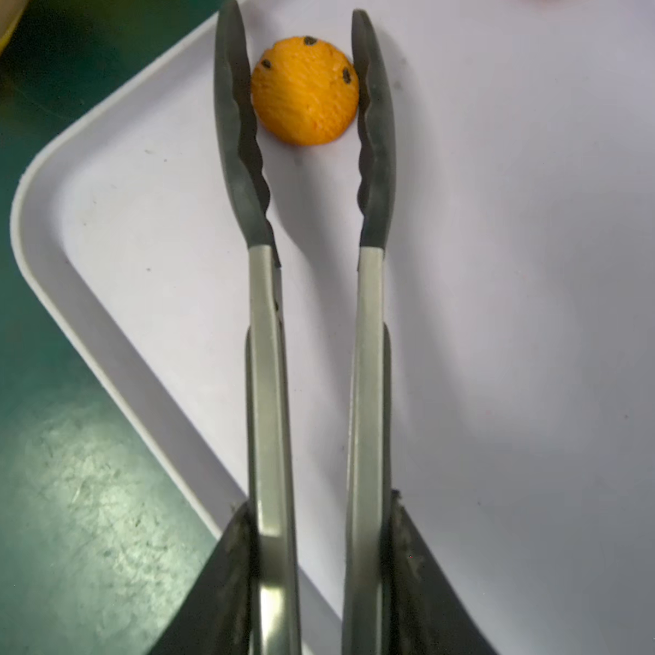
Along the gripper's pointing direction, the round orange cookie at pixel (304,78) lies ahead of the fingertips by 9.8 centimeters.
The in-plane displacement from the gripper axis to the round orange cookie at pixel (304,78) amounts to 0.6 centimeters to the left and 10.2 centimeters up.
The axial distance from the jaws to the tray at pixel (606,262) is 7.7 centimeters.
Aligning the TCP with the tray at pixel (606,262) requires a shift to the right.
